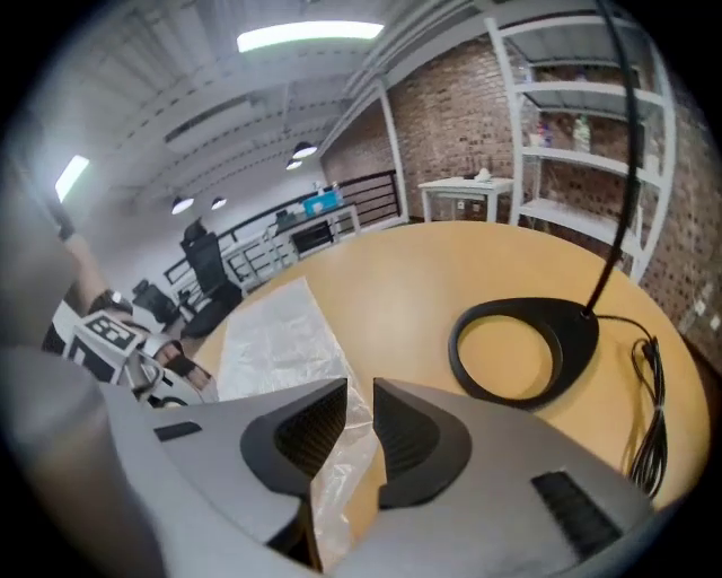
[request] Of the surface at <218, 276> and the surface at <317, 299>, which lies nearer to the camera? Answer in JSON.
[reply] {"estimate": "surface at <317, 299>"}
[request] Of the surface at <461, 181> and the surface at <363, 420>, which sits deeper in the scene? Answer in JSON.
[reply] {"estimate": "surface at <461, 181>"}
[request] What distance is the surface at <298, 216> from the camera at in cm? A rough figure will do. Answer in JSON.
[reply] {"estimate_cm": 176}
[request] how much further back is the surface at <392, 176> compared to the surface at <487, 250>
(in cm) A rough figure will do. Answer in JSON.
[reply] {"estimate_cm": 232}
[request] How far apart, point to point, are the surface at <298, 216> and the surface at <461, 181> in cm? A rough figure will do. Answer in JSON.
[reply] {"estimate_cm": 175}
